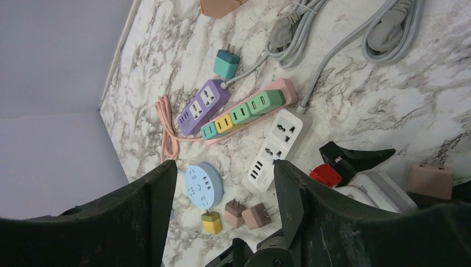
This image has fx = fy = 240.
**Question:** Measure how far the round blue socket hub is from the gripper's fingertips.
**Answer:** 418 mm, roughly.

